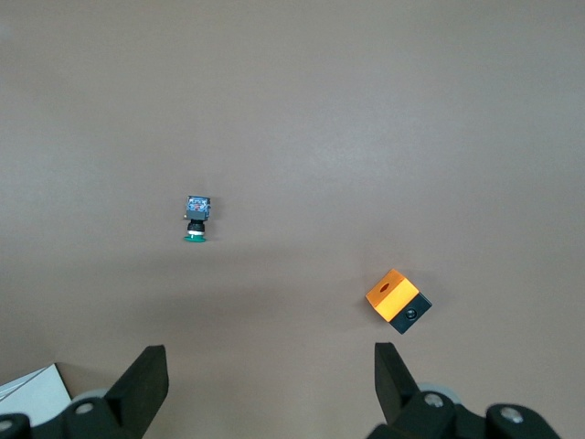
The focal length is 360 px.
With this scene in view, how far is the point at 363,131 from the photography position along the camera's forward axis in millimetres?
621

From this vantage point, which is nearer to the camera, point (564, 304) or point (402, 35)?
point (402, 35)

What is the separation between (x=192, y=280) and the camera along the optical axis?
64.5 cm

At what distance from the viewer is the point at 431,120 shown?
620mm

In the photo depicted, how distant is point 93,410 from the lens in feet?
0.339

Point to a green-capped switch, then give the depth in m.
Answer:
(196, 219), 0.615 m

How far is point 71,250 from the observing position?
0.641 m

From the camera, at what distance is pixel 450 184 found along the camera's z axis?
2.065 feet

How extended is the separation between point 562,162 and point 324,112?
1.424ft

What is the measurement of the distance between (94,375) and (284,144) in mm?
559

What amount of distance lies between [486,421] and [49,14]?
0.810m

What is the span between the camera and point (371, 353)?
0.658m

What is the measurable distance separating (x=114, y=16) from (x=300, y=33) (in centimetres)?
32.2

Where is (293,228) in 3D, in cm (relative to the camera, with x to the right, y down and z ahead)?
(-0.1, 1.3, 63.7)

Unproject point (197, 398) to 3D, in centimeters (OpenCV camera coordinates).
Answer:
(-18.3, 33.6, 66.6)

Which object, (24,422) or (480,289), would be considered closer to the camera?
(24,422)

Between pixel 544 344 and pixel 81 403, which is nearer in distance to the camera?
pixel 81 403

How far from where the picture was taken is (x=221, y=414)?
26.36 inches
